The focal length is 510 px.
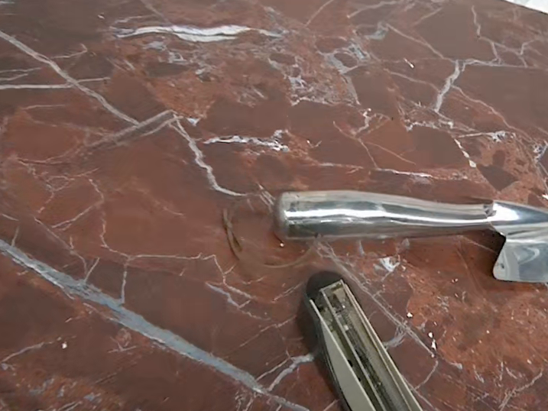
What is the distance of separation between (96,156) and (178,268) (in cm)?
8.7

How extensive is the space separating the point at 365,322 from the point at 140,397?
0.109 m

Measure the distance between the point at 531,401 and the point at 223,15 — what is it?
0.346 meters

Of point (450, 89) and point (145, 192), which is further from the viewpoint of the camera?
point (450, 89)

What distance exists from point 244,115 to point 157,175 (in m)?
0.077

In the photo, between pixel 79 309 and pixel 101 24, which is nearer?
pixel 79 309

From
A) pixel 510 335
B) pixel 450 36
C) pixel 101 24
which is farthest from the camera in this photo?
pixel 450 36

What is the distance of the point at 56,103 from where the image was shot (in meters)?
0.346

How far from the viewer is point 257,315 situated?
27.8 cm

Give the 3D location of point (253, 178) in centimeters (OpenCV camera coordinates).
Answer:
(-1.0, -1.6, 33.3)

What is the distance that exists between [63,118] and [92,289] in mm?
116

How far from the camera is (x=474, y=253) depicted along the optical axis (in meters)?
0.323

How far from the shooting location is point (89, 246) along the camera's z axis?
29.0 centimetres

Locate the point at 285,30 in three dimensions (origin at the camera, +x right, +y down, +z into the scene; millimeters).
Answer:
(13, -137, 434)

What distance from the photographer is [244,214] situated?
12.45 inches

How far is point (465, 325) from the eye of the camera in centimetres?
29.2

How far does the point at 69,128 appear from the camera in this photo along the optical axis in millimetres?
335

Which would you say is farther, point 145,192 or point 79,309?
point 145,192

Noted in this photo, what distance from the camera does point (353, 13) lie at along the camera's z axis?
0.467 meters

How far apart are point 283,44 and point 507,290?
0.249m

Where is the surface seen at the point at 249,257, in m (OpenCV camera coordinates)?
(-0.011, 0.027, 0.299)

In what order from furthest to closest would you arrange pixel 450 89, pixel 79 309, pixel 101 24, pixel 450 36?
pixel 450 36
pixel 450 89
pixel 101 24
pixel 79 309

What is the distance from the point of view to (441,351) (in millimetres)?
279
